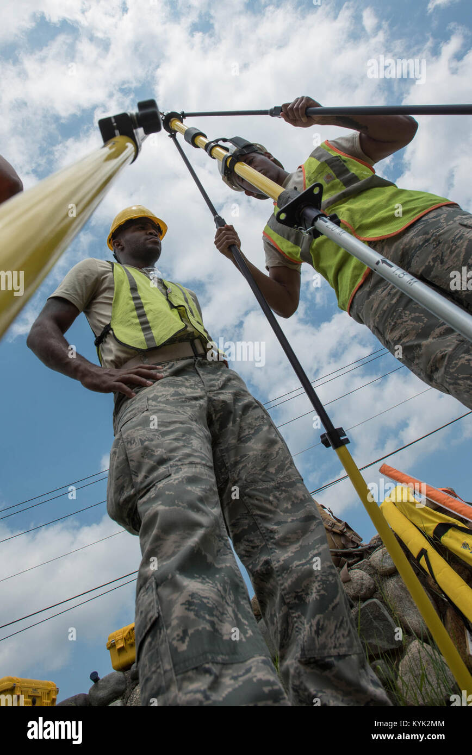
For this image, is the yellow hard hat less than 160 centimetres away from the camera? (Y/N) N
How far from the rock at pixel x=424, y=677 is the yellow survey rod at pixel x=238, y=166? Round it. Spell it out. one hundred eighty-eight centimetres
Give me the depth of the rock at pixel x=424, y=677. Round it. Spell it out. one hundred ninety-two centimetres
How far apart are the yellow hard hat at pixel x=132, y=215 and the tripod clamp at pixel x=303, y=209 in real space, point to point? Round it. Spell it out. one hundred thirty-two centimetres
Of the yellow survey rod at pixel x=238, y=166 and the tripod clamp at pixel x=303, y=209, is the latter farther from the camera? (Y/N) N
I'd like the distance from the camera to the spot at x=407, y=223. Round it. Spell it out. one hundred sixty-six centimetres
